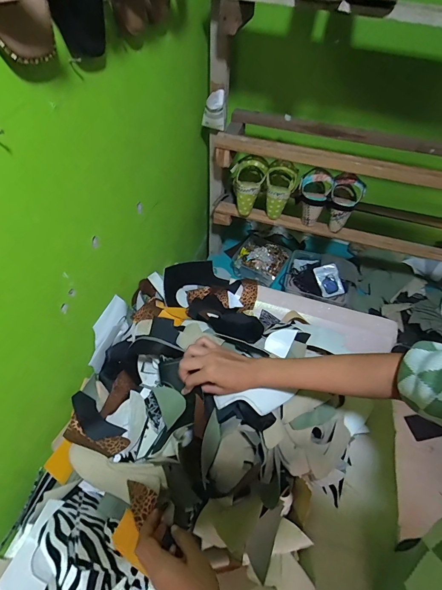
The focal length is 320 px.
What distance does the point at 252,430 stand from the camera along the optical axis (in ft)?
1.776

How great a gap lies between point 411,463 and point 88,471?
1.325 metres

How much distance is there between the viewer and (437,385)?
1.145 feet

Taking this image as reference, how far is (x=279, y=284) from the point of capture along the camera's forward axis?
105.8 centimetres

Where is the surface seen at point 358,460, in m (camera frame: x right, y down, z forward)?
(0.264, 0.317, 0.608)

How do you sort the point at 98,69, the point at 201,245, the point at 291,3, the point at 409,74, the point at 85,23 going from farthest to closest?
the point at 201,245
the point at 409,74
the point at 291,3
the point at 98,69
the point at 85,23

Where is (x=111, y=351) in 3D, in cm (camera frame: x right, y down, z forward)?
(-21.8, 11.2, 63.2)

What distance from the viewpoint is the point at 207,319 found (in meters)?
0.692

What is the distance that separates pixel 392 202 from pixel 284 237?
0.378 metres

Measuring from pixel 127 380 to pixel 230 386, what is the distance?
0.240m

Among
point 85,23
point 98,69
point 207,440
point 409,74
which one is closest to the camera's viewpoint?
point 85,23

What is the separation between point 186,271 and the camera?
2.604 ft

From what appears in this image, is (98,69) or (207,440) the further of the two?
(207,440)

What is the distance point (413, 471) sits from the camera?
1.284 meters

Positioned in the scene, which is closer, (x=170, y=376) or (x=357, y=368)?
(x=357, y=368)

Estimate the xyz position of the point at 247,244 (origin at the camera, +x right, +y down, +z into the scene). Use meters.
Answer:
(0.092, -0.178, 1.120)

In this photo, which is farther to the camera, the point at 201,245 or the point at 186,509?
the point at 201,245

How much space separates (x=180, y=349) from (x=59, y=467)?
27.1 centimetres

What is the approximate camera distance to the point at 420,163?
0.826 m

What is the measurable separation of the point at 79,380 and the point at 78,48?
0.510 m

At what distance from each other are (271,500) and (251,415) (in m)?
0.127

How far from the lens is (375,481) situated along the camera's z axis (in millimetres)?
588

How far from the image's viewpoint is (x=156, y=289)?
0.776 metres
